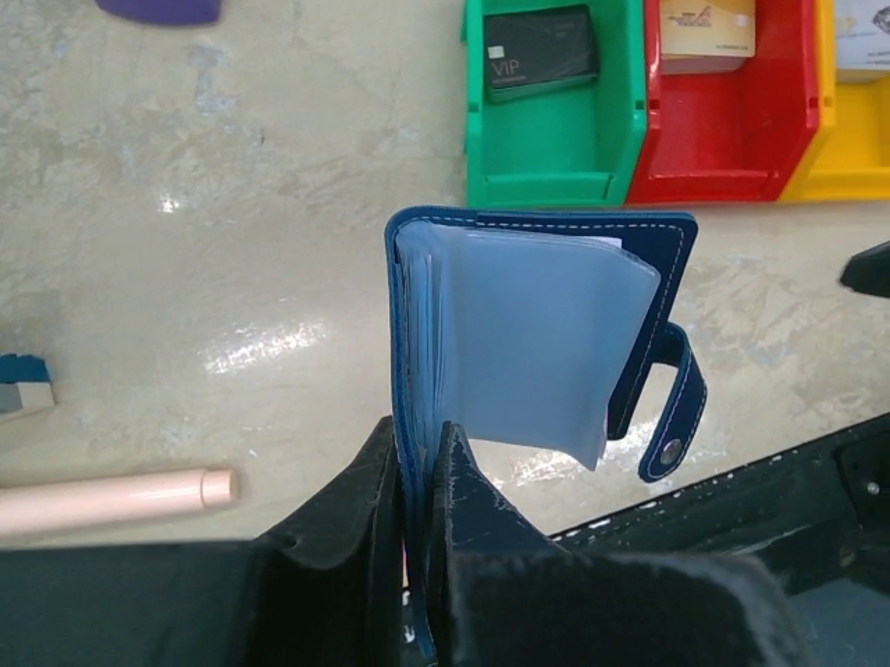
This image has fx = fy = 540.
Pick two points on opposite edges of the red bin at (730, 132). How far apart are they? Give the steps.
Actual span: about 11.9 cm
Edge pixels: (648, 102), (818, 102)
Span in pixels = 818 - 648 = 170 px
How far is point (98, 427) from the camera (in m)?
0.425
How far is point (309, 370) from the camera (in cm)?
43.2
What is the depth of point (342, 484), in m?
0.096
